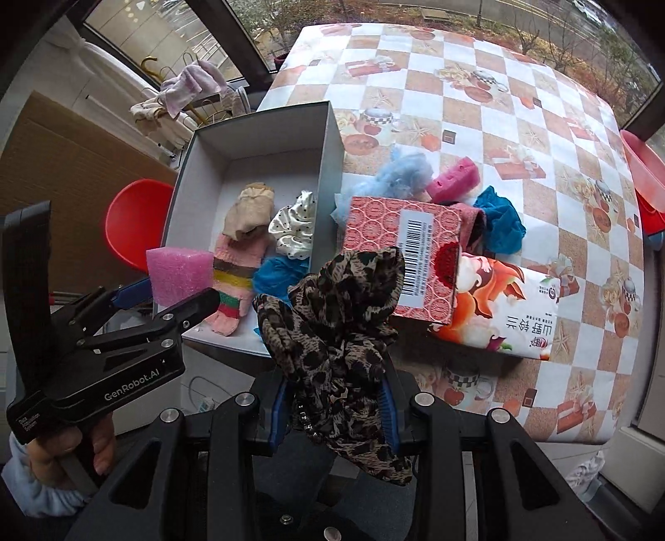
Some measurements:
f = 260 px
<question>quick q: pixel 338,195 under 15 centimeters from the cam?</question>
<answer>No.</answer>
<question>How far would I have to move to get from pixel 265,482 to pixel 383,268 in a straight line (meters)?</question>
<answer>0.355 meters.</answer>
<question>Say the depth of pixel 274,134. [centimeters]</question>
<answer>30.4 centimeters.</answer>
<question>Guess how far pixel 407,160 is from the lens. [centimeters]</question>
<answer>25.1 centimeters.</answer>
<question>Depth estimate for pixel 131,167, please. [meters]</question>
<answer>0.609 meters.</answer>
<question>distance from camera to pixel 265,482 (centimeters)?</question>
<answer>27.3 centimeters.</answer>
